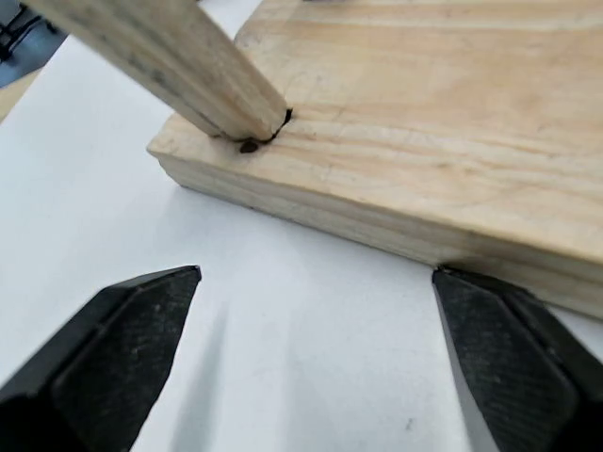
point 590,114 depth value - 7.3 centimetres.
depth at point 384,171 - 8.5 centimetres.
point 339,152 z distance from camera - 9.4 centimetres.
